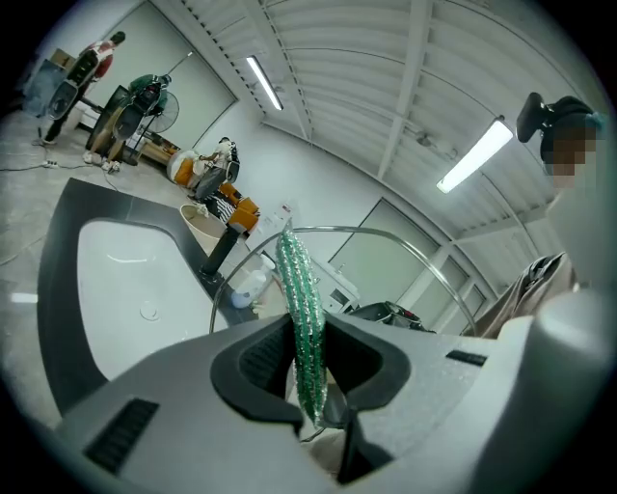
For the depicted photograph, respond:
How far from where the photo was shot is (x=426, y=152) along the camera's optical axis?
1.49 metres

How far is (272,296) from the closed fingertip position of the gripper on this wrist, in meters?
0.97

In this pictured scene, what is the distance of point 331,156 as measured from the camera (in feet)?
9.93

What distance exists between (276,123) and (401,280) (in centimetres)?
494.8

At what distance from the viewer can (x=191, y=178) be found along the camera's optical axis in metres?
2.62

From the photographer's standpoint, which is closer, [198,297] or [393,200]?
[198,297]

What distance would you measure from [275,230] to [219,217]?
1.16 meters

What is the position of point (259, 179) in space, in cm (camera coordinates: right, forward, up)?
(-112.0, 329.4, 158.5)

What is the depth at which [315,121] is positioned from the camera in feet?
8.39

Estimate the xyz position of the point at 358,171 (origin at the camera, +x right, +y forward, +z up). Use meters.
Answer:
(1.148, 2.884, 1.611)

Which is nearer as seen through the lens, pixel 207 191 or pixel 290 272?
pixel 290 272

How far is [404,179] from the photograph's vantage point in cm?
235.1

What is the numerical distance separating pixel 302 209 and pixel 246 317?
281.8 cm

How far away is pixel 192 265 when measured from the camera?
15.18 inches

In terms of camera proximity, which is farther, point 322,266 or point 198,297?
point 322,266

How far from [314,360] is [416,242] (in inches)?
130.31

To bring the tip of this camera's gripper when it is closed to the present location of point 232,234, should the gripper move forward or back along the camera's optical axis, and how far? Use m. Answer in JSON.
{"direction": "forward", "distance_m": 0.276}

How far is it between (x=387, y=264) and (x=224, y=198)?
3.72 meters

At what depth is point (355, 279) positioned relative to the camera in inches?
106.69

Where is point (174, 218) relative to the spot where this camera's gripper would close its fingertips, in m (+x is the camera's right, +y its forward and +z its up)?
(-0.553, 0.366, 0.162)

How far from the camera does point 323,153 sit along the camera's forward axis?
306.7 centimetres

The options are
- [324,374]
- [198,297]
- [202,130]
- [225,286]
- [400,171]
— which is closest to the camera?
[324,374]

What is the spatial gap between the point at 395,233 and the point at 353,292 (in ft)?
4.95

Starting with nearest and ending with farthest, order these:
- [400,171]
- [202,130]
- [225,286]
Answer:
1. [225,286]
2. [400,171]
3. [202,130]

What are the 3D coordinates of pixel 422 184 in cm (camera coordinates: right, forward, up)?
(207.7, 206.2, 106.6)

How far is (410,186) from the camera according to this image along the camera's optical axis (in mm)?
2372

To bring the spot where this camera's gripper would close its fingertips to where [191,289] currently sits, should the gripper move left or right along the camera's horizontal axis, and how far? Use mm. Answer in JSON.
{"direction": "left", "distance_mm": 320}
